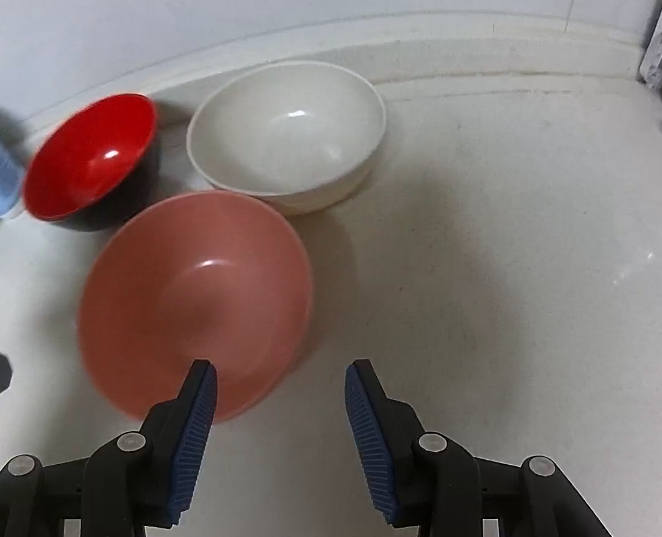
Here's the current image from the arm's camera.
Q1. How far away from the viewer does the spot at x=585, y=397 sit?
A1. Its depth is about 7.1 inches.

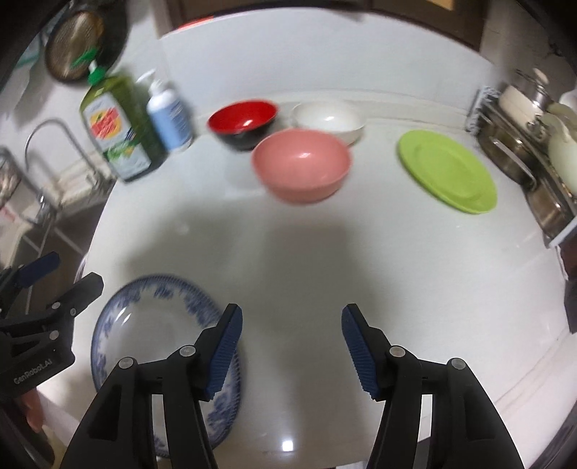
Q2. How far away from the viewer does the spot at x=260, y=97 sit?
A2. Its depth is about 14.1 inches.

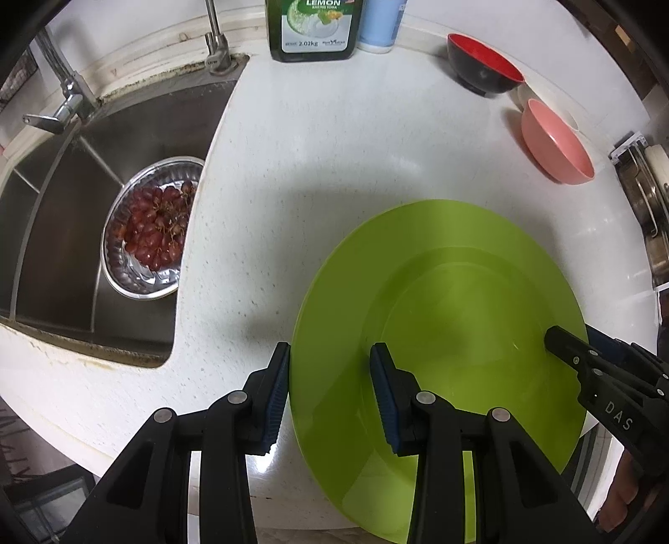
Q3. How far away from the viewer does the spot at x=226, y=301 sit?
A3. Its depth is about 5.8 inches.

